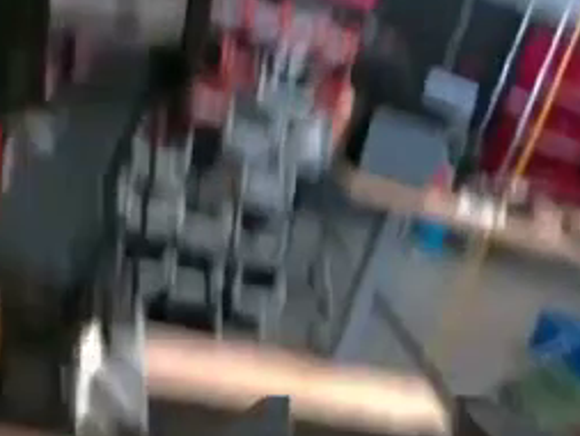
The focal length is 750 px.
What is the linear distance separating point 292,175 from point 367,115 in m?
0.281

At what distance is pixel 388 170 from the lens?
7.023 feet

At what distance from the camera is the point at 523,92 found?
4.469 metres

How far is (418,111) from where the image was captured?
2.143m

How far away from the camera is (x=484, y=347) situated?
3209 mm

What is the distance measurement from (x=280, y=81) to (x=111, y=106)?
1.876 metres

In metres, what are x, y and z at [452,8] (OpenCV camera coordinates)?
(0.951, -1.209, 4.426)

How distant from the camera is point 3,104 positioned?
6.82 inches

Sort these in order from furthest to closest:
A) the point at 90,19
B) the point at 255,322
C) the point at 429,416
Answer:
the point at 255,322 → the point at 429,416 → the point at 90,19

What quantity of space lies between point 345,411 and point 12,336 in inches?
11.01

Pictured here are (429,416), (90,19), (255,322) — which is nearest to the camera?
(90,19)

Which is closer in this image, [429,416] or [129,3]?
[129,3]

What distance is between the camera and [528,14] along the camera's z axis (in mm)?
4389

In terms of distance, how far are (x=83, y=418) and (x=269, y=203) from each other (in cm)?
163.9

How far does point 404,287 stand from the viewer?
11.953ft

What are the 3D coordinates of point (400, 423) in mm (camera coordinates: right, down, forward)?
(94, 175, 612)

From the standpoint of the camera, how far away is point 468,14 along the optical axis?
4.434 metres

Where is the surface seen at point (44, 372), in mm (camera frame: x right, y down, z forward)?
(-161, 102, 477)

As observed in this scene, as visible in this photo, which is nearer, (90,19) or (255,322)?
(90,19)

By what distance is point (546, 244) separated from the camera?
2.195m

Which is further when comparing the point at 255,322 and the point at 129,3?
the point at 255,322

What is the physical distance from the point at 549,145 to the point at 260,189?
288.9cm

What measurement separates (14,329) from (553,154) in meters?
4.387
